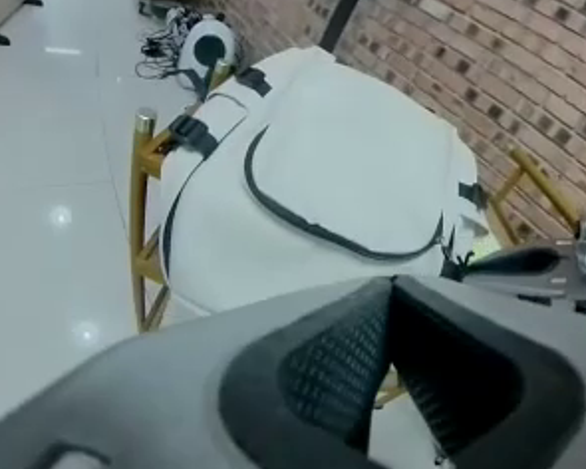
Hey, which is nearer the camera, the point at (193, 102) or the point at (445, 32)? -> The point at (445, 32).
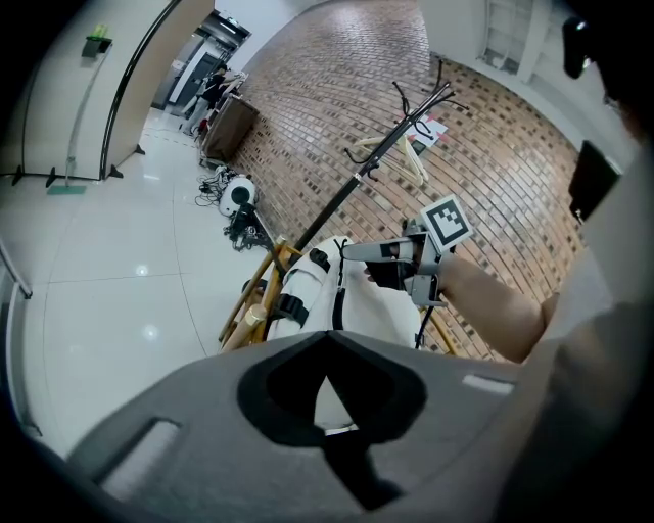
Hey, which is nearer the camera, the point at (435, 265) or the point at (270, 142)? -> The point at (435, 265).
